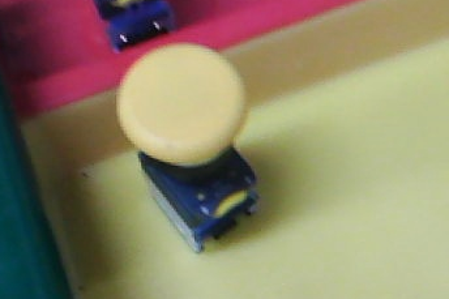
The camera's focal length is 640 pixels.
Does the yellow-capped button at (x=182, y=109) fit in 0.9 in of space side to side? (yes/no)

No

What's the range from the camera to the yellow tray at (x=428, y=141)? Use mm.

261

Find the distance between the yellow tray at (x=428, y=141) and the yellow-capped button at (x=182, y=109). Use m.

0.124

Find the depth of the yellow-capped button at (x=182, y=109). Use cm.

18.6

